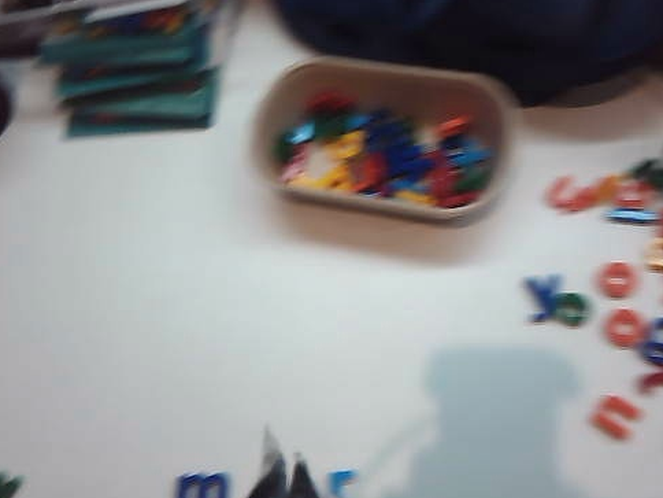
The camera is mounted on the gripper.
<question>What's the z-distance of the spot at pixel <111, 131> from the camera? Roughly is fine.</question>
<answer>53 cm</answer>
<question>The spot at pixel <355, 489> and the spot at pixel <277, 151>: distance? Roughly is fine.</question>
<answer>25 cm</answer>
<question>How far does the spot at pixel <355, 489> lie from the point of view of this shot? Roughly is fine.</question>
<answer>40 cm</answer>
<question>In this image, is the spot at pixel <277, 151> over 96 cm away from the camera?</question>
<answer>Nope</answer>
